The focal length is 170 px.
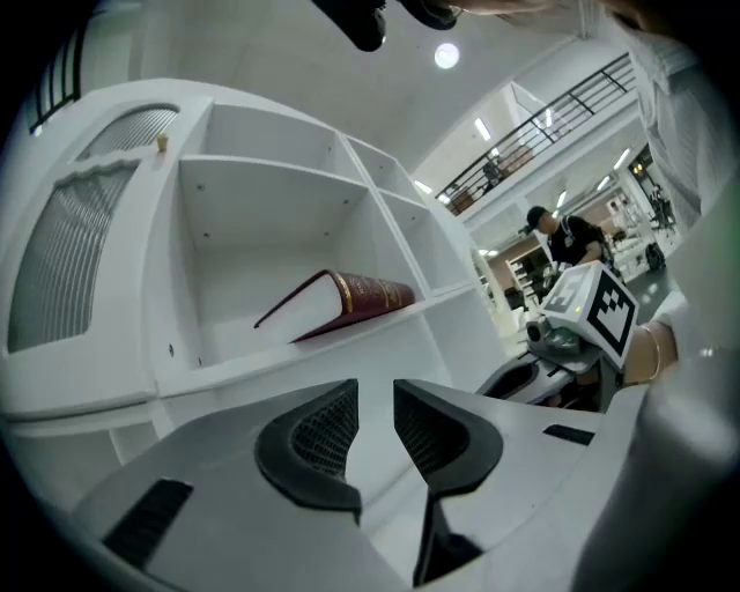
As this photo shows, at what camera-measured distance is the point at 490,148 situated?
2768 millimetres

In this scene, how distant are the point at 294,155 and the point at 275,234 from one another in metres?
0.33

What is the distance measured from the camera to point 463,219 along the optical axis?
11.070ft

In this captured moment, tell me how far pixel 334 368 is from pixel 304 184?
427 millimetres

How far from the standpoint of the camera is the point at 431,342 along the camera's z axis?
0.67m

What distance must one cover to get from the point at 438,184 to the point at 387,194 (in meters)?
5.12

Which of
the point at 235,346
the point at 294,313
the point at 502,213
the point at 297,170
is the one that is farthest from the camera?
the point at 502,213

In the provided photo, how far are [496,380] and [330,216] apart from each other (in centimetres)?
48.2

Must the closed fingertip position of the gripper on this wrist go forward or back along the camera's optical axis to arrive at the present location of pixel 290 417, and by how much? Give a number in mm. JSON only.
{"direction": "back", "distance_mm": 57}

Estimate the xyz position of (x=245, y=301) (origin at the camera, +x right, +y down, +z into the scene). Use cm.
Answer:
(-29.9, 1.3, 35.2)

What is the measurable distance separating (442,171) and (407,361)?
523.3cm

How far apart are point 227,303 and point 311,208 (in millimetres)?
294

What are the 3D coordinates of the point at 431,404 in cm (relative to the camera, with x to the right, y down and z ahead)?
(2.5, 4.8, 6.9)

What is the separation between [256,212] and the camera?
1.032ft

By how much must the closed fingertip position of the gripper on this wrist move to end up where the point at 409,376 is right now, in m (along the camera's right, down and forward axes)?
(0.106, 0.212, 0.431)

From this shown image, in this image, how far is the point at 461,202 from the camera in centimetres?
364.3

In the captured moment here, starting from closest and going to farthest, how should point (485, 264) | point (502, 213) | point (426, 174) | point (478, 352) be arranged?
point (478, 352)
point (485, 264)
point (502, 213)
point (426, 174)

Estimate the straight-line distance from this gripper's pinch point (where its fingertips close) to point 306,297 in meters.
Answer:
0.10

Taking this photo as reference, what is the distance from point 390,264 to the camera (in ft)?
1.26

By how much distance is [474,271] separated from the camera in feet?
4.24

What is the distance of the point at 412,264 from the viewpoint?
0.36 meters

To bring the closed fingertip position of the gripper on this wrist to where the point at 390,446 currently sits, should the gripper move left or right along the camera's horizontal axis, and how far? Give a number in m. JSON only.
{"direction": "right", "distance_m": 0.034}

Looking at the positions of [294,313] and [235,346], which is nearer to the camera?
[294,313]

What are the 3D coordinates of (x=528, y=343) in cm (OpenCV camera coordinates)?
(17.1, 5.4, 15.5)

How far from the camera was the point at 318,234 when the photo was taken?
19.02 inches

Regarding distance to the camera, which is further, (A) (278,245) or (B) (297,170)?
(A) (278,245)

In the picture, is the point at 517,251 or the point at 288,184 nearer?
the point at 288,184
